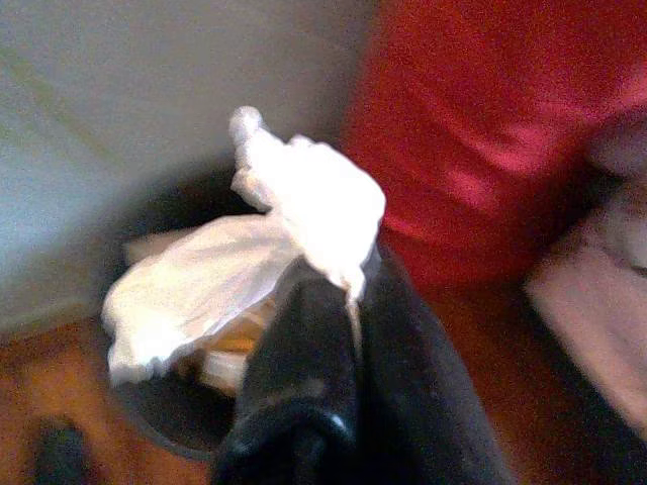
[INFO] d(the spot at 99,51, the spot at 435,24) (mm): 222
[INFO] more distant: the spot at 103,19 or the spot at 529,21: spot at 103,19
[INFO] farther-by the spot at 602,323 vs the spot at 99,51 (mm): 159
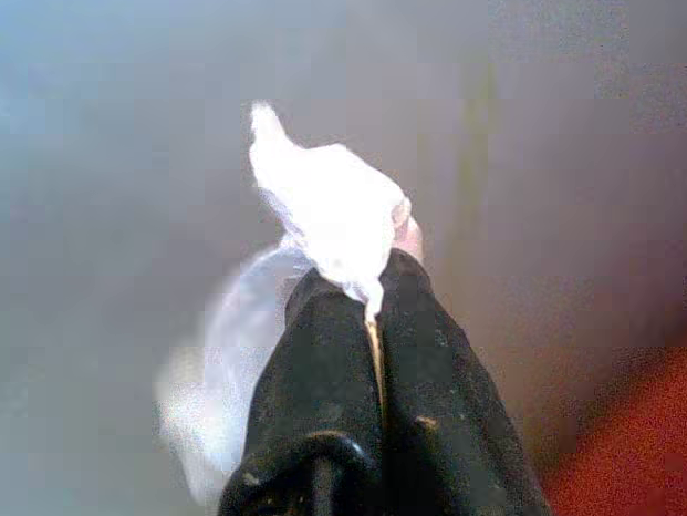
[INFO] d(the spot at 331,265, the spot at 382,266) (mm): 10
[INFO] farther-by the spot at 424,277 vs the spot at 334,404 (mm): 26
